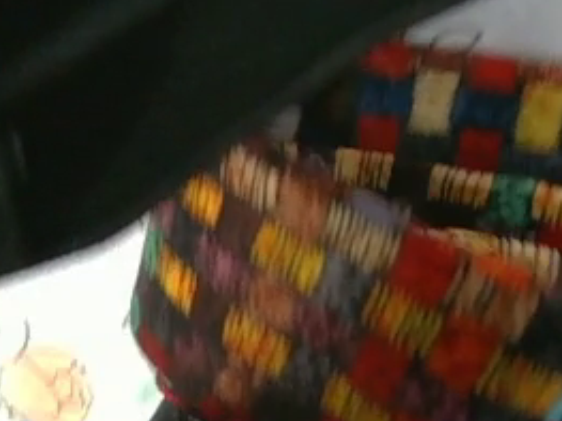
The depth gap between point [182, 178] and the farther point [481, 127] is 1.3 in.
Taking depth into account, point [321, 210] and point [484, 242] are 1.0 in apart.
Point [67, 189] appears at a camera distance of 3.4 in.
